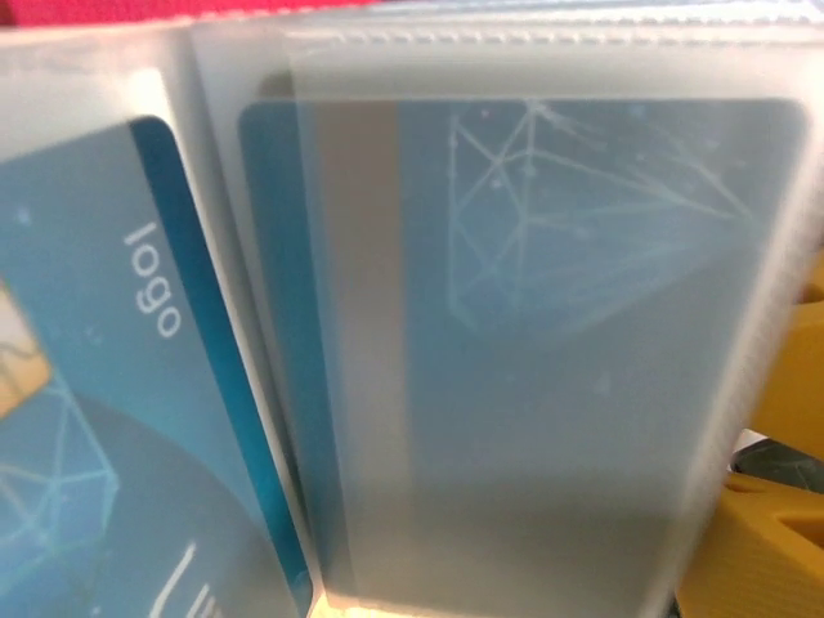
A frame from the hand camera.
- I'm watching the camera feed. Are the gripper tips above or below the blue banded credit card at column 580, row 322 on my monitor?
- Below
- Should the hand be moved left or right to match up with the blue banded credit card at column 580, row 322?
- Right
